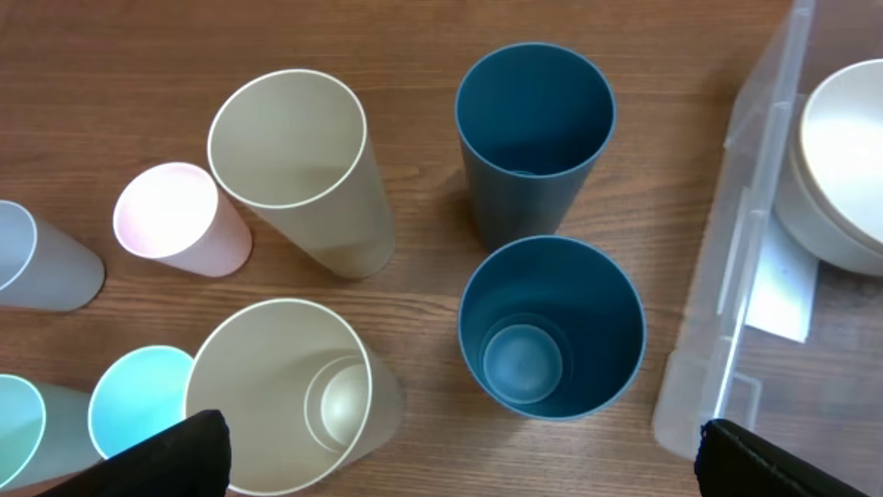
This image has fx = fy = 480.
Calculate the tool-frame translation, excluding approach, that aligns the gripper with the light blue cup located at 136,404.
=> 236 mm left and 164 mm down
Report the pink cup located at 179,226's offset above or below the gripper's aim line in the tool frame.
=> 61 mm down
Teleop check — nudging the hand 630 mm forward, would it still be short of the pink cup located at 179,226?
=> no
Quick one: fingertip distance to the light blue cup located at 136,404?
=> around 343 mm
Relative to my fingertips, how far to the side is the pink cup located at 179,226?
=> 223 mm left
